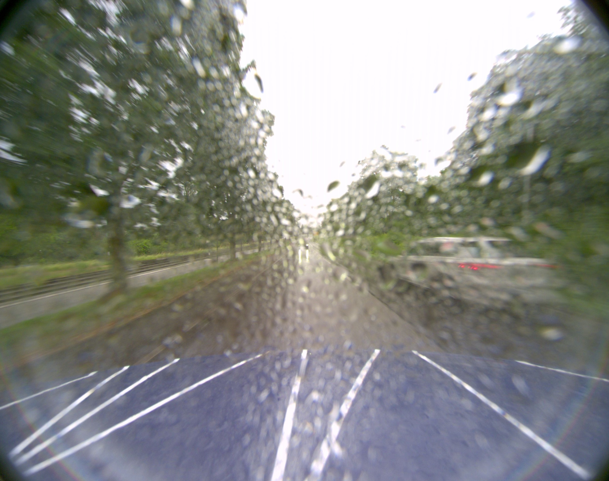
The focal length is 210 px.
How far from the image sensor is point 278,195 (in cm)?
2735

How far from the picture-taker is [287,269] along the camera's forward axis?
12889mm

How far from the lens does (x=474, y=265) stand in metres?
4.14

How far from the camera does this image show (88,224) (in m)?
8.49

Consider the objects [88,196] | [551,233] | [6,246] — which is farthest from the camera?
[6,246]

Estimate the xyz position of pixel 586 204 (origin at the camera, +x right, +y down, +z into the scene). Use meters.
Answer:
(14.24, -1.94, 10.86)

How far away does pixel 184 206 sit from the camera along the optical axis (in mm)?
10324

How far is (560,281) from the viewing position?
2595 millimetres

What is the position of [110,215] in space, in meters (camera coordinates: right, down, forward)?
(-5.47, -0.77, 6.00)

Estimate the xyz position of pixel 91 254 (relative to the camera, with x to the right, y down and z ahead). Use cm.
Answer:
(-4241, 229, 4236)

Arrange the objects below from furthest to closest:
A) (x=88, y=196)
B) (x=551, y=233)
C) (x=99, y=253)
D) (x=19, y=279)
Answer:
(x=99, y=253) > (x=19, y=279) > (x=551, y=233) > (x=88, y=196)

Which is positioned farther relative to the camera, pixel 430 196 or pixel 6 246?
pixel 6 246

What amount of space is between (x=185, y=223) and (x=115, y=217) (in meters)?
3.18

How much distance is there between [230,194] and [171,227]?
4.72 m

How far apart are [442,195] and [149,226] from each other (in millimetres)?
22122

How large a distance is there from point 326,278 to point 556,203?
1373cm

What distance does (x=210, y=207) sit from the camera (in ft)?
45.4

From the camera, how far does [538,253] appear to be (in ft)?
9.75

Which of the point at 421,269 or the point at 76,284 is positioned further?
the point at 76,284

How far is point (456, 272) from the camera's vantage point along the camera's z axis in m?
4.09

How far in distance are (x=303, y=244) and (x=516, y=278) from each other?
120 ft

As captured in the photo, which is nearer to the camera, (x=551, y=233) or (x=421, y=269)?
(x=421, y=269)

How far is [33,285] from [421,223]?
34707 millimetres
